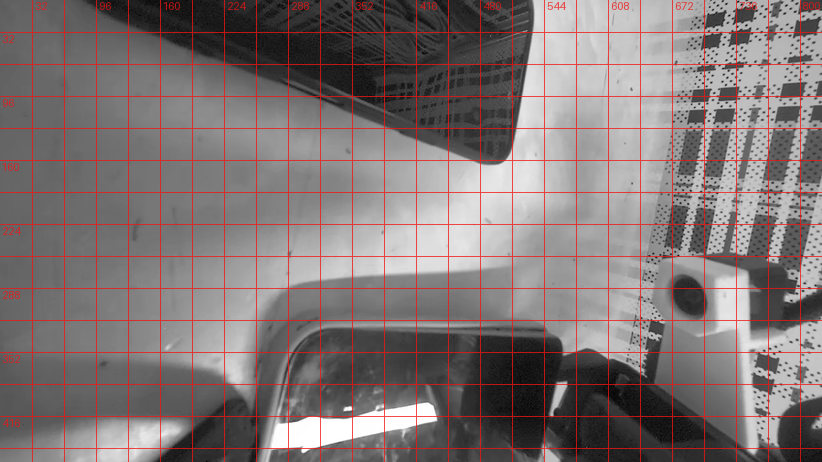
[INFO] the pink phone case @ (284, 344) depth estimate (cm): 10
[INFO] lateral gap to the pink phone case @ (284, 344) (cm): left 4
